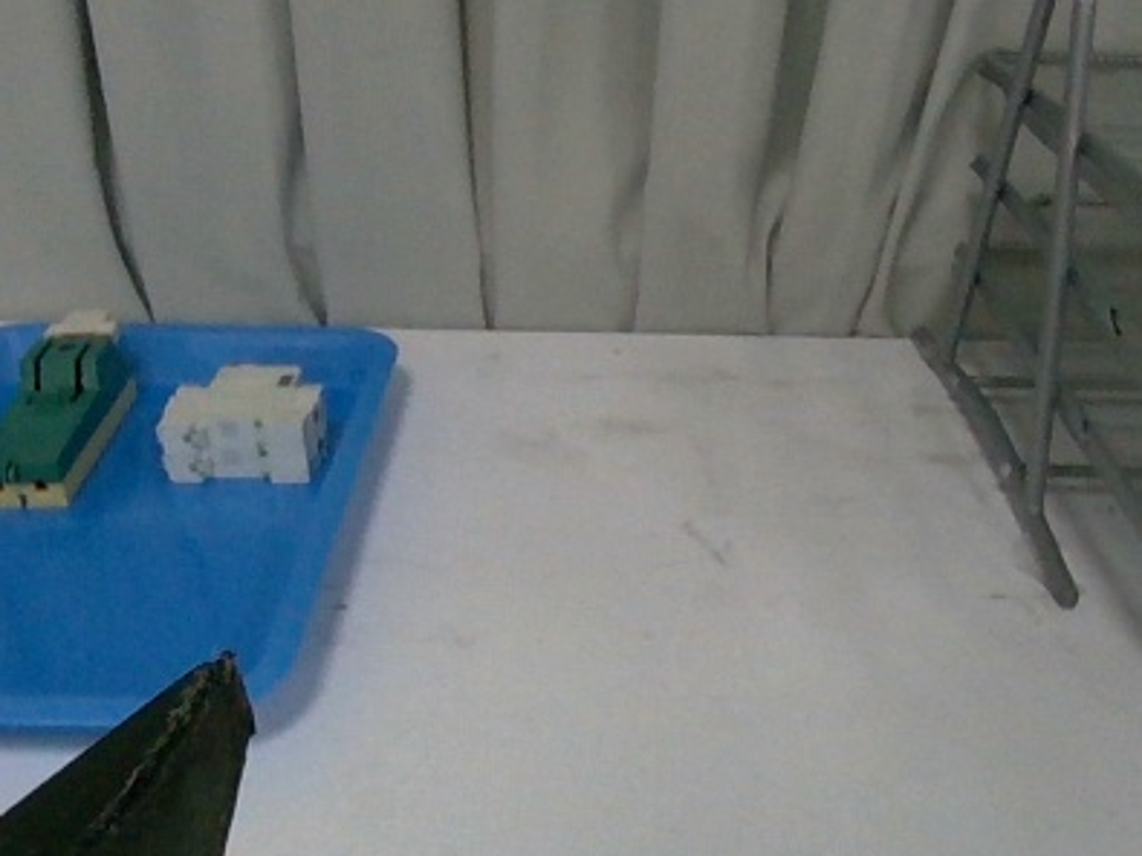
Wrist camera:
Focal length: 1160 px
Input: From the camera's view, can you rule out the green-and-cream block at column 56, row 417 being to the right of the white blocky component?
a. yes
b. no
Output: a
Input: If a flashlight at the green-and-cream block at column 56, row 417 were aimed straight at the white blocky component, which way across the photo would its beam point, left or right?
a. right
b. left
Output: a
